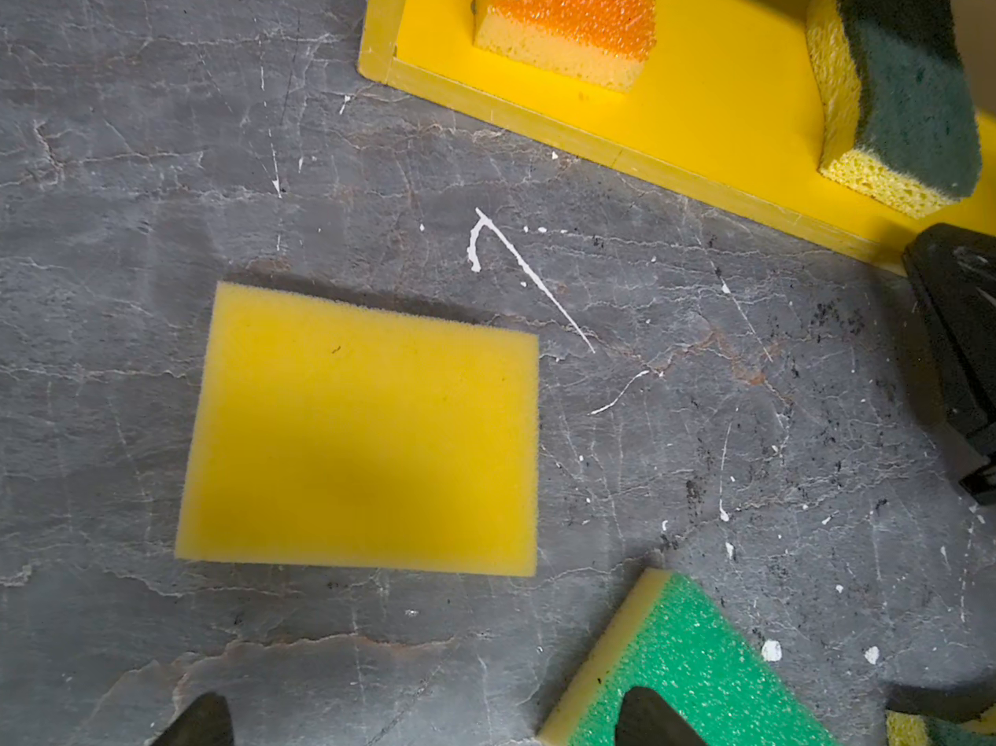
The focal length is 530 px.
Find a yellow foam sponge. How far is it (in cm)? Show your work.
Location: (362, 457)
Endpoints: (196, 419), (537, 468)
Size in the image = √((537 − 196)² + (468 − 419)²) = 345 px
Real size ≈ 9.7 cm
Distance = focal length × real size / size in the image = 530 × 9.7 / 345 = 14.9 cm
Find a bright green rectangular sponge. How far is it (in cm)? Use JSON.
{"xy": [672, 646], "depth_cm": 17.0}
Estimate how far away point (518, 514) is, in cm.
15.6
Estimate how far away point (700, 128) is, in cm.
23.3
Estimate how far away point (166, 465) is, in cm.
16.1
